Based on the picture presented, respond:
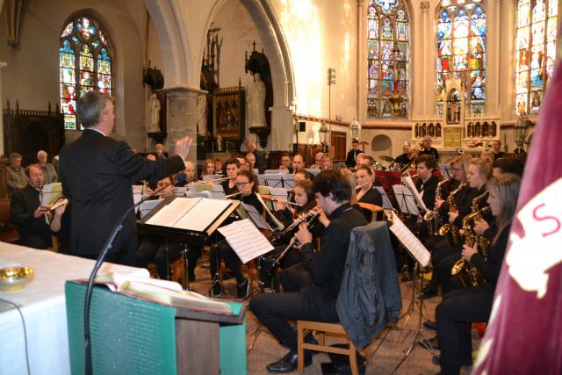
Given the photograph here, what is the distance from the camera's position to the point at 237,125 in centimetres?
1623

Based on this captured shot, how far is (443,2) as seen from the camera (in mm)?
20031

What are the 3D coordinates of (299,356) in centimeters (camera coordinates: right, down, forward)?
(13, 120, 351)

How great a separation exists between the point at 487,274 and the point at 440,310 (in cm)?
39

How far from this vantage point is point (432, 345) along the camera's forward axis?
4.02 m

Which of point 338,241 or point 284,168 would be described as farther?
point 284,168

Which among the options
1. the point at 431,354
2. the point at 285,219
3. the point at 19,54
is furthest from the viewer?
the point at 19,54

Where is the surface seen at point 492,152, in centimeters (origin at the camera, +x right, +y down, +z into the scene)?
(590, -98, 1387)

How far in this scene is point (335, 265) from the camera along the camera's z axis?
3166mm

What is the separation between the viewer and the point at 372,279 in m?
3.01

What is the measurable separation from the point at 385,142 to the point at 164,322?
64.6 feet

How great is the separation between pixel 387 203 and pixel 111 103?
381 centimetres

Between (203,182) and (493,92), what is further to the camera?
(493,92)

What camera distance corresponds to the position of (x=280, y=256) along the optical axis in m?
4.20

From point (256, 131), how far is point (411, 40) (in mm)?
8969

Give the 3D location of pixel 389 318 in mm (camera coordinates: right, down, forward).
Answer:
(744, 898, 3408)

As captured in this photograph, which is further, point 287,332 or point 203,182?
point 203,182

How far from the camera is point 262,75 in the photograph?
51.0 ft

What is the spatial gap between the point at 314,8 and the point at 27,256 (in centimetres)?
1497

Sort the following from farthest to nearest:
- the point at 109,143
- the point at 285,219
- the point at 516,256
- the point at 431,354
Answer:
the point at 285,219
the point at 431,354
the point at 109,143
the point at 516,256

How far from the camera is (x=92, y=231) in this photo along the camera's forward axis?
312 cm

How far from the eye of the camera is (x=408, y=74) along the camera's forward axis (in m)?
20.5

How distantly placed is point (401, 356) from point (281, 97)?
11461 mm
